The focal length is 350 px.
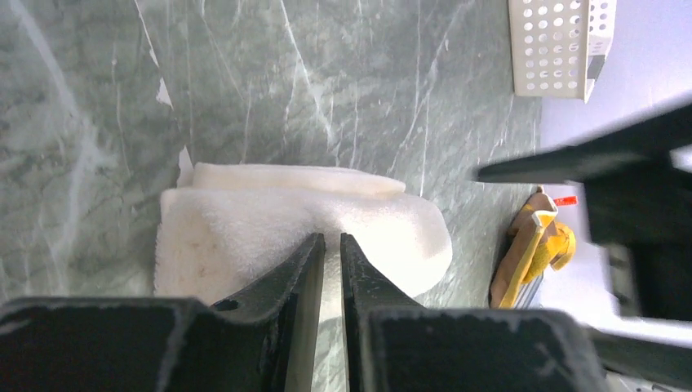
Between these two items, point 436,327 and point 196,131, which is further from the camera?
point 196,131

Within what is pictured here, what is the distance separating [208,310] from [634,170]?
0.216 metres

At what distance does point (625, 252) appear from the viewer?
0.187 m

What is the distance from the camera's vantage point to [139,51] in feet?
0.448

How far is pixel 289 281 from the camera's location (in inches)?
3.63

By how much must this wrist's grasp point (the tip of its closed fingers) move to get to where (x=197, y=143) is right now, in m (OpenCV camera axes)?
(-0.061, -0.042, 0.010)

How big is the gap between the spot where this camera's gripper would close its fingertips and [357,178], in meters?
0.049

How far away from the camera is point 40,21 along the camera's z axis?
11.4 centimetres

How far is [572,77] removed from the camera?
0.408 meters

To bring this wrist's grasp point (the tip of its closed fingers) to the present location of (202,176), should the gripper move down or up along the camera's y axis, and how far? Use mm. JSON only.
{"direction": "up", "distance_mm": 27}

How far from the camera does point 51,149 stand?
12.1 centimetres

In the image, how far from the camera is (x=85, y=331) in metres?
0.032

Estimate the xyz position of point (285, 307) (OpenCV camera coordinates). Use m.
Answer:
(-0.013, 0.023, 0.075)

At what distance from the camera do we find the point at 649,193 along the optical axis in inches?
6.79

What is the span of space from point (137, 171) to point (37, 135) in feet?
0.109

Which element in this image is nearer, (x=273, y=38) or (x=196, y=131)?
(x=196, y=131)

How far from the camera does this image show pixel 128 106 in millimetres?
137

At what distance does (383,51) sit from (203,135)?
150mm

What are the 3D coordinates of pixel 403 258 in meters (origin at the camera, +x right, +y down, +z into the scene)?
(0.030, 0.031, 0.182)

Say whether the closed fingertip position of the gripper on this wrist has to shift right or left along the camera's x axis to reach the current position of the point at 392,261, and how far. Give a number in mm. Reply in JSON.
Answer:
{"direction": "right", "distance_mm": 29}

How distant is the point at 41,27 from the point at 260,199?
0.091m

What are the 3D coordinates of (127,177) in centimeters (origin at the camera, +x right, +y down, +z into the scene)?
(-8.7, -0.8, 14.0)

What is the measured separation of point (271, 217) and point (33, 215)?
80mm

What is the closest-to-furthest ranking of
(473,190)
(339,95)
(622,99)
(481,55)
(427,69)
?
1. (339,95)
2. (427,69)
3. (481,55)
4. (473,190)
5. (622,99)

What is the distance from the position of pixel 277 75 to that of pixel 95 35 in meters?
0.082

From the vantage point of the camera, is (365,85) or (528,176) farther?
(365,85)

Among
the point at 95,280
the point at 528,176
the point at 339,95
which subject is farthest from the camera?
the point at 339,95
